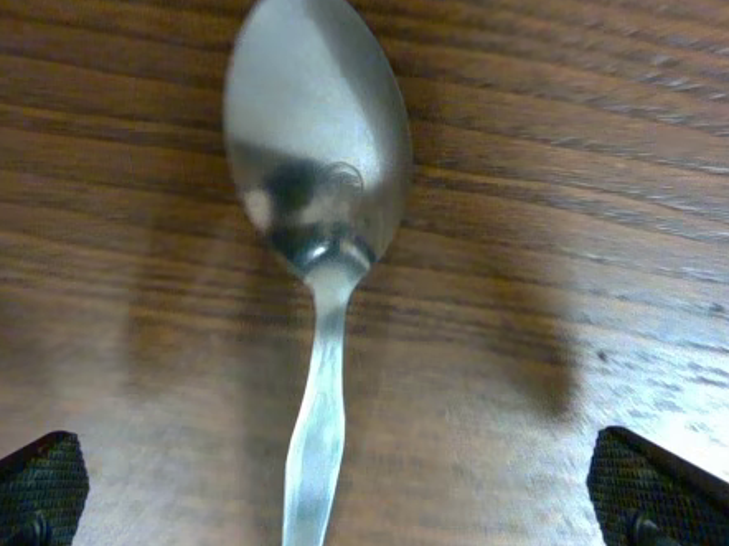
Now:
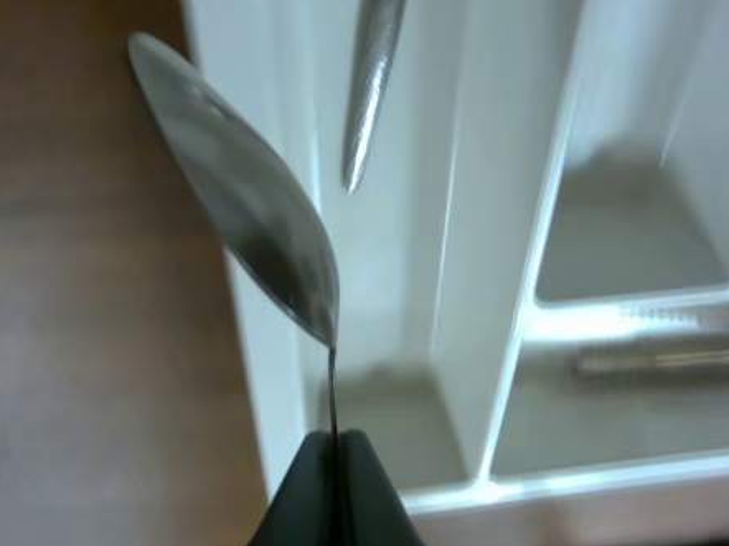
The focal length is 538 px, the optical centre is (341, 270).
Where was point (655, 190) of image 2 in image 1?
out of view
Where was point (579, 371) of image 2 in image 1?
out of view
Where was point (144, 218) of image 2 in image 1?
out of view
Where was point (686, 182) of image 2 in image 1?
out of view
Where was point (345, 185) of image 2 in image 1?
out of view
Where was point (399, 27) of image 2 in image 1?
out of view
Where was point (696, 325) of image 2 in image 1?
out of view
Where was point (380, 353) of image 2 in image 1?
out of view
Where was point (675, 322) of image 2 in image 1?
out of view
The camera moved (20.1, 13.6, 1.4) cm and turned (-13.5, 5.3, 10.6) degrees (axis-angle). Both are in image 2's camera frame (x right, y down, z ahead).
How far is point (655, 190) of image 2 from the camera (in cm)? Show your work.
Match in image 1: out of view, so can't triangulate
Estimated depth ≈ 20.4 cm
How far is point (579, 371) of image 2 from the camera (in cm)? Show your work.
Match in image 1: out of view, so can't triangulate
Estimated depth ≈ 26.5 cm
